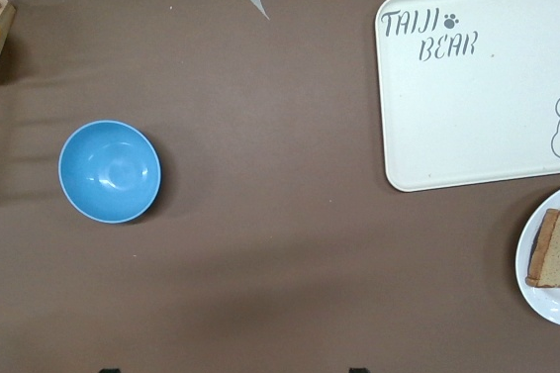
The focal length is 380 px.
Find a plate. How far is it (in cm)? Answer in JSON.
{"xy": [552, 304], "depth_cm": 57.1}
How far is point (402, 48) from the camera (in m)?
0.53
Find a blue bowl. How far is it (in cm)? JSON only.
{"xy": [109, 162], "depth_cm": 53.7}
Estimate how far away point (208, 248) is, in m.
0.57
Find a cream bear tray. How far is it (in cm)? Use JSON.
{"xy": [476, 63], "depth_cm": 53.1}
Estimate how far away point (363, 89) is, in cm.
53.7
